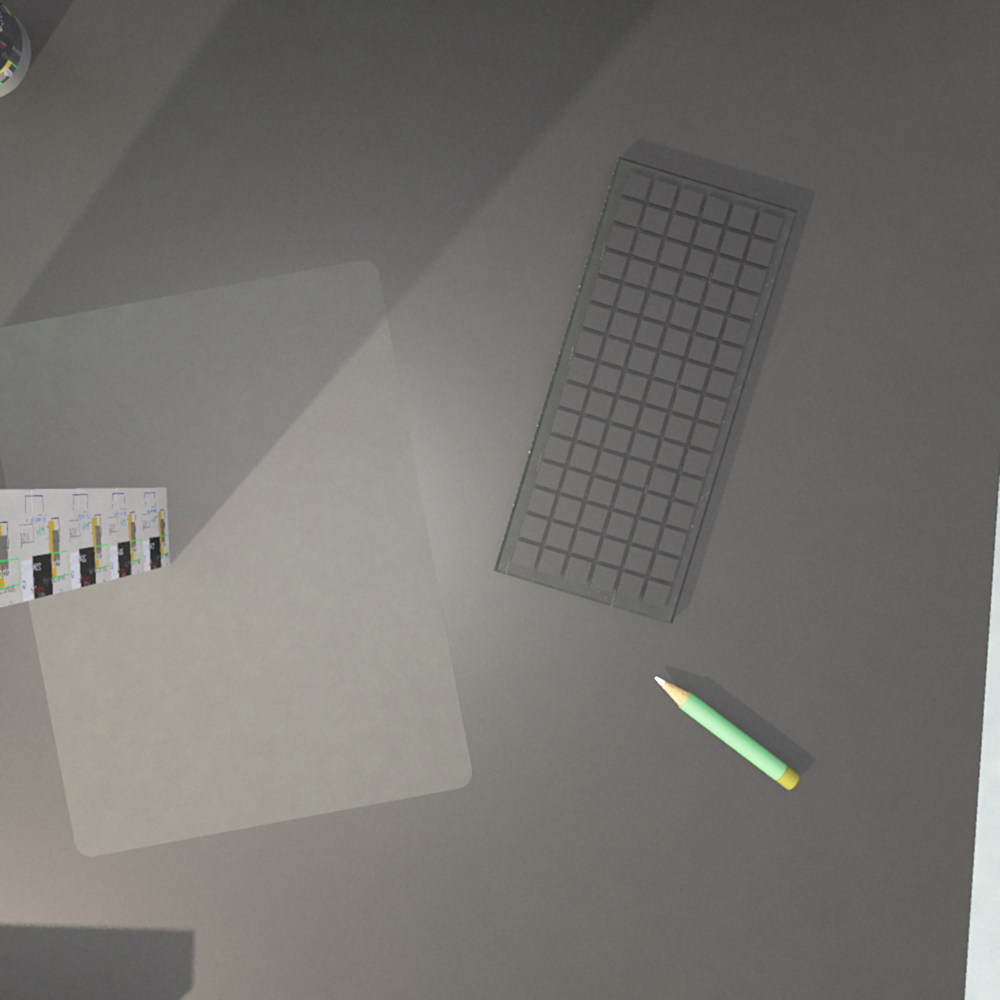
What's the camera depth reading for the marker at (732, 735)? 82.0 cm.
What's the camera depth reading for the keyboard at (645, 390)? 81.5 cm.
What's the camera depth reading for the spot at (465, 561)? 83.1 cm.
